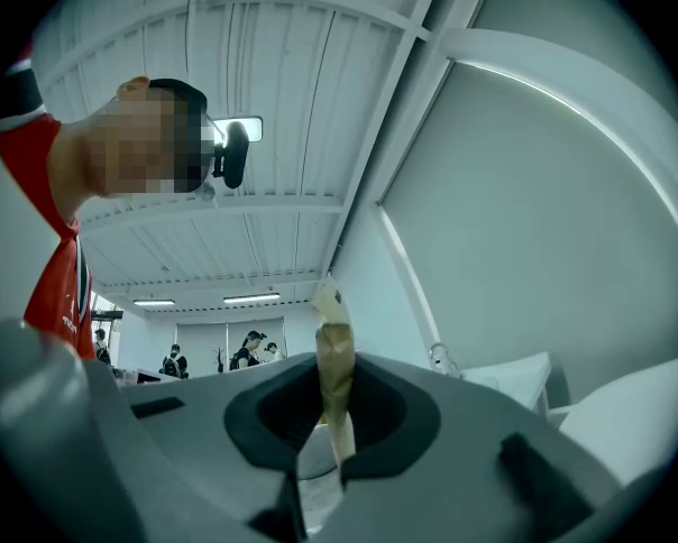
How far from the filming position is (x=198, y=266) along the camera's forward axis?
2.464m

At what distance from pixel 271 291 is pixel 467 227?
3.928 metres

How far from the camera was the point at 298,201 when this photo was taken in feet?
5.922

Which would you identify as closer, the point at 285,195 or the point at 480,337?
the point at 480,337

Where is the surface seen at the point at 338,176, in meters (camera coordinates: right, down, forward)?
(-0.003, -1.080, 1.775)

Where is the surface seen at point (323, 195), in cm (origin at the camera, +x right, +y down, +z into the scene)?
(-18.3, -92.8, 195.8)

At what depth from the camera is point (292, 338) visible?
171.05 inches

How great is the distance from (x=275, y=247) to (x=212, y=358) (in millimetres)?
3850

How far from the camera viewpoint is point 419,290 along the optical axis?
1334 millimetres

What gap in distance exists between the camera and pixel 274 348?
3564 millimetres

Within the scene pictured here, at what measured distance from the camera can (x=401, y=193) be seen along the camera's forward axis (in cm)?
145.9

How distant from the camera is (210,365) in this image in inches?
141.07

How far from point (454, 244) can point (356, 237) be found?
1.248 metres

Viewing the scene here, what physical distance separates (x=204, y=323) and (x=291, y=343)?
8.681 feet

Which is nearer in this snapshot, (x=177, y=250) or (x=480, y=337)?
(x=480, y=337)

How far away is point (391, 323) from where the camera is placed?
152.2 cm

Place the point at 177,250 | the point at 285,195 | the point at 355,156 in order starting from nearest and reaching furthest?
the point at 355,156
the point at 285,195
the point at 177,250

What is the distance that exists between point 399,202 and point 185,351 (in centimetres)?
609.8

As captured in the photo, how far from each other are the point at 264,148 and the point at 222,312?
15.089 feet

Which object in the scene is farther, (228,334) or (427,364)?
(228,334)

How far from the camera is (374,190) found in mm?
1648

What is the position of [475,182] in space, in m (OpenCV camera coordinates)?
(0.832, -0.539, 0.797)

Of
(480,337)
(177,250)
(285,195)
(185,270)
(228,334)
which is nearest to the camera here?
(480,337)
